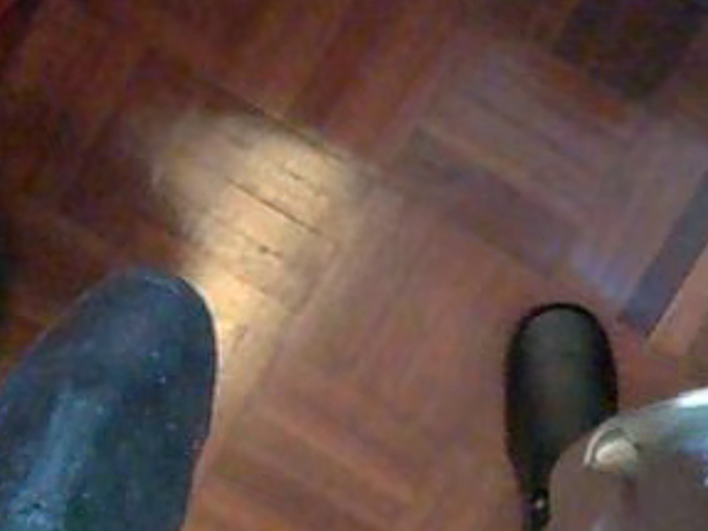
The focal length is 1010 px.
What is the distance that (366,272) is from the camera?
62.7cm

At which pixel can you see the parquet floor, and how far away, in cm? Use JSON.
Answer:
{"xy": [368, 179], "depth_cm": 62.3}

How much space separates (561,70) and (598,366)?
0.18 meters

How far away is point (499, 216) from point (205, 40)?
0.693 ft

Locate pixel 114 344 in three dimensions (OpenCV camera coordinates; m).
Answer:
(-0.019, 0.006, 0.082)

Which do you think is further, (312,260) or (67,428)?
(312,260)

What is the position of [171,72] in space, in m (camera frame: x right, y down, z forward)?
(-0.113, -0.119, 0.634)

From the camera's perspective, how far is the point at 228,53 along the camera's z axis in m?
0.63

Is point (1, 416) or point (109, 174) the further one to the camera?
point (109, 174)

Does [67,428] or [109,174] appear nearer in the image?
[67,428]

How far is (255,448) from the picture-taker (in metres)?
0.64

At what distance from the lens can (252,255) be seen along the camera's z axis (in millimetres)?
636

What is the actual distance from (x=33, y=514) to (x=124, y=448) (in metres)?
0.01

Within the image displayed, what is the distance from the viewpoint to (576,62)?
0.60 m

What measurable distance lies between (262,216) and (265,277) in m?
0.04

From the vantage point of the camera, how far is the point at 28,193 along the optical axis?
65.1 centimetres

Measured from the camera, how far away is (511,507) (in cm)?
62.2

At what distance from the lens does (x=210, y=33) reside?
2.065 ft
